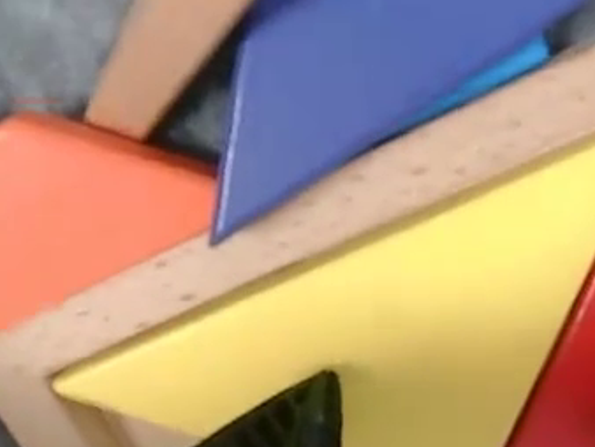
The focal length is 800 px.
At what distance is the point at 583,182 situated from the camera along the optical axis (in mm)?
114

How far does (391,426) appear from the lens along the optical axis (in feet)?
0.451

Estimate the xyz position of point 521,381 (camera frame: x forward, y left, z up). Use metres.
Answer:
(0.131, -0.038, -0.027)

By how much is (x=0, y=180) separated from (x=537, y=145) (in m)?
0.080

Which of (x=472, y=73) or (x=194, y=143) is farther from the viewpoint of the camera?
(x=194, y=143)

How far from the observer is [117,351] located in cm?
13.5

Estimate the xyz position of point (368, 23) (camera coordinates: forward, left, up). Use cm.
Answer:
(11.1, -1.0, 2.7)

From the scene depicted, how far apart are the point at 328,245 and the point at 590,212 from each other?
4.0 centimetres

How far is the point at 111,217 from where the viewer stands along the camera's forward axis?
4.93 inches

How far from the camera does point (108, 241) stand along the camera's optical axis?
127mm

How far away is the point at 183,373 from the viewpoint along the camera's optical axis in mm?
135

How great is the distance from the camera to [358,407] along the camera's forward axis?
136 mm

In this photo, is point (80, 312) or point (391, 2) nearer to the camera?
point (391, 2)

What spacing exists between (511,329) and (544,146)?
1.20 inches

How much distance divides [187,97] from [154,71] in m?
0.018

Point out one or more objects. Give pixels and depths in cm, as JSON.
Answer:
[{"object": "yellow triangle", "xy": [391, 308], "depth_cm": 12.7}, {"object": "dark blue triangle", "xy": [374, 9], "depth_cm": 11.0}]

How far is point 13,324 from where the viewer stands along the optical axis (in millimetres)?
135
